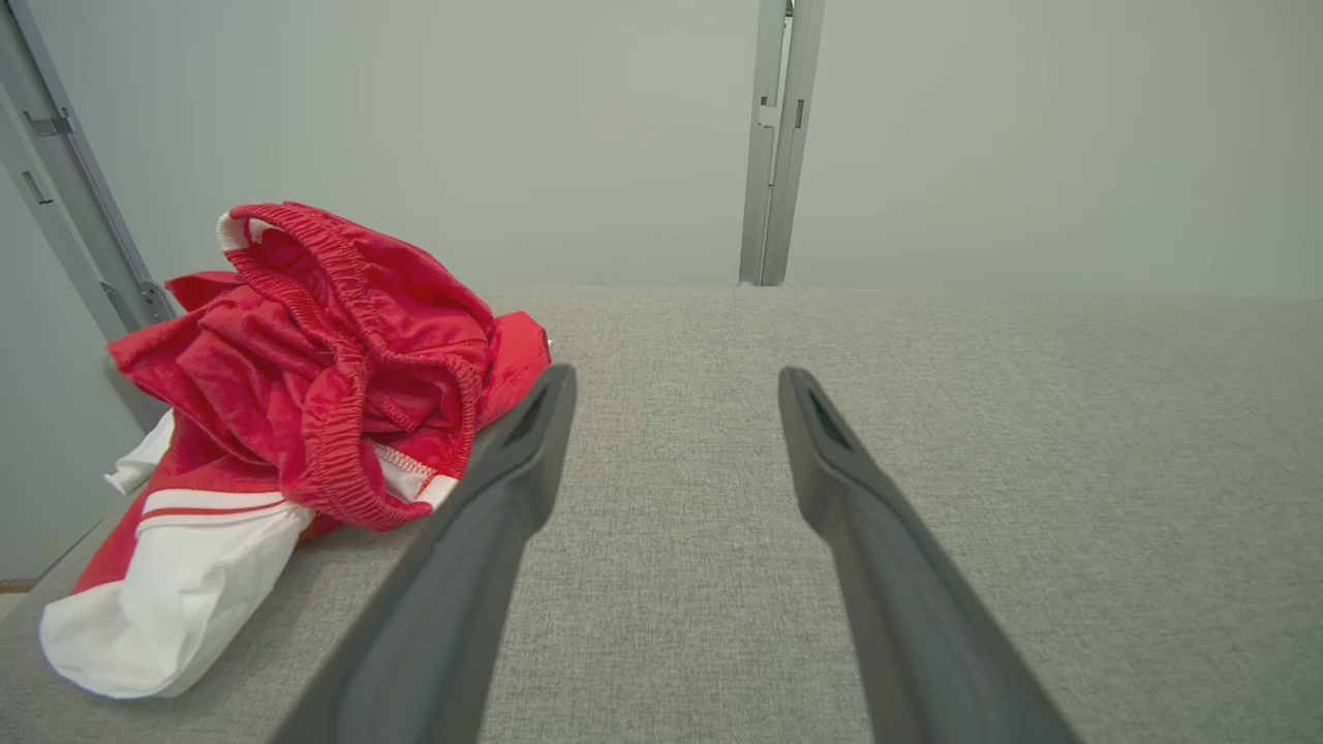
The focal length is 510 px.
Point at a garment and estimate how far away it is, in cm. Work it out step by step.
Location: (337, 365)
Edges: (117, 342), (332, 527)
Apparent span = sqrt((332 - 117)^2 + (527 - 342)^2) = 284 px
Physical span: about 11.6 cm
Depth = focal length * physical span / apparent span = 510 * 11.6 / 284 = 20.8 cm
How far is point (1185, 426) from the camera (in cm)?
28.5
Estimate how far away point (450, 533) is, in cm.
6.8
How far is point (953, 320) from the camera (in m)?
0.398
